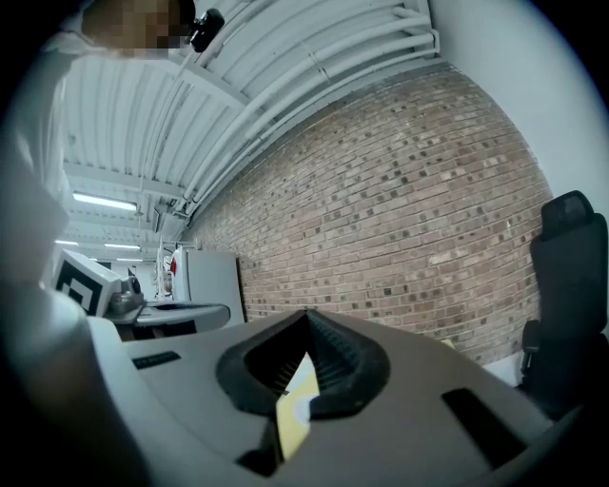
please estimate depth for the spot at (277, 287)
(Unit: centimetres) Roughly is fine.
115 centimetres
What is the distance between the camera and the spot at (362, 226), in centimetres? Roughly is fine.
83 centimetres
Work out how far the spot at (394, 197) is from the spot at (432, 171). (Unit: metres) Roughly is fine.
0.28 metres
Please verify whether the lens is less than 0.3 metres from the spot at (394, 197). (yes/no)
no
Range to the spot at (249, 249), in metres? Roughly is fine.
1.39 metres
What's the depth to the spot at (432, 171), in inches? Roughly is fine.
24 inches
